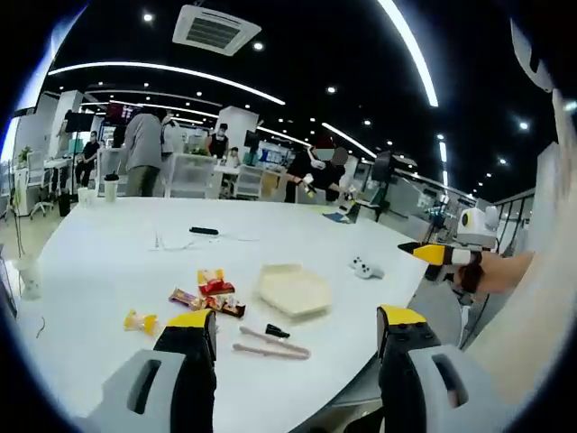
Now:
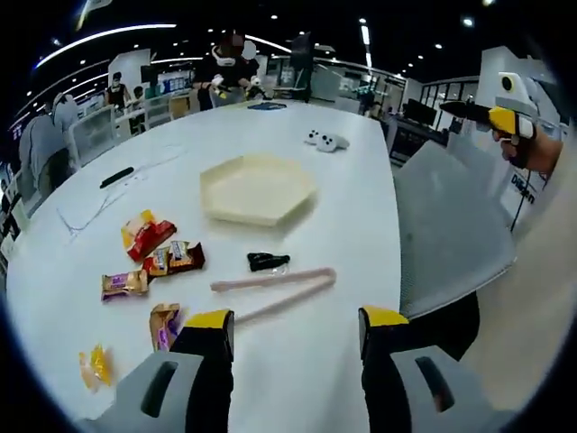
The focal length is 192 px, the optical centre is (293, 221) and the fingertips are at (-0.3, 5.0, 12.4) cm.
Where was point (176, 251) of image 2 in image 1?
[230, 302]
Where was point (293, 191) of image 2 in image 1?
[314, 300]
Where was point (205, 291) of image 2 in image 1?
[236, 329]
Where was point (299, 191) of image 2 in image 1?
[318, 302]
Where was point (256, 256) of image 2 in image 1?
[271, 326]
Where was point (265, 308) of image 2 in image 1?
[261, 350]
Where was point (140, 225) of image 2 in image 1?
[213, 276]
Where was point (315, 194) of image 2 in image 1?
[329, 308]
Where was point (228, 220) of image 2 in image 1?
[267, 301]
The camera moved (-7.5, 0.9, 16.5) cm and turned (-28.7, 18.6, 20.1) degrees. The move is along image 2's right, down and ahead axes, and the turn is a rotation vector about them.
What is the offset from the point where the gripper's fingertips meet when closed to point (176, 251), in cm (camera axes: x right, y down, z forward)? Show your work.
Match in image 1: (230, 302)
Lens distortion: too large to triangulate
Depth ≈ 19.7 cm
Right of the camera ≈ -14.0 cm
Down from the camera ≈ 3.5 cm
Offset = (right, down, depth) − fingertips = (-14.0, 3.5, 19.7) − (-0.3, 5.0, 12.4) = (-13.7, -1.5, 7.3) cm
Between the fingers? no
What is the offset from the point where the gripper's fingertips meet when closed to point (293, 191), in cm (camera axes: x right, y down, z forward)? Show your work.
Match in image 1: (314, 300)
Lens distortion: too large to triangulate
Depth ≈ 34.5 cm
Right of the camera = (x − centre x) × depth / focal length = (293 − 293) × 34.5 / 192 = 0.0 cm
Down from the camera = (y − centre y) × depth / focal length = (191 − 221) × 34.5 / 192 = -5.4 cm
Offset = (right, down, depth) − fingertips = (0.0, -5.4, 34.5) − (-0.3, 5.0, 12.4) = (0.3, -10.4, 22.1) cm
Between the fingers? no
